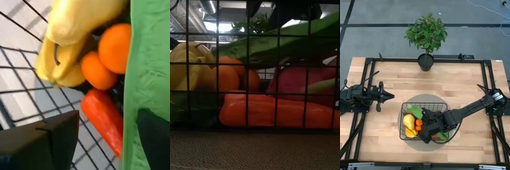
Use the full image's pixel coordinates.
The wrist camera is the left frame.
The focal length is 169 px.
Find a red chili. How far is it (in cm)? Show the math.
Location: (104, 120)
Opposite edges: (97, 129), (119, 112)
Span in the image = √((119 - 97)² + (129 - 112)²) = 28 px
Real span ≈ 3.4 cm
Depth = focal length · real span / span in the image = 169 · 3.4 / 28 = 20.5 cm
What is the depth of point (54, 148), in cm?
6.6
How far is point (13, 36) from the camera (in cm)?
28.0
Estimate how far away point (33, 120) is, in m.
0.269
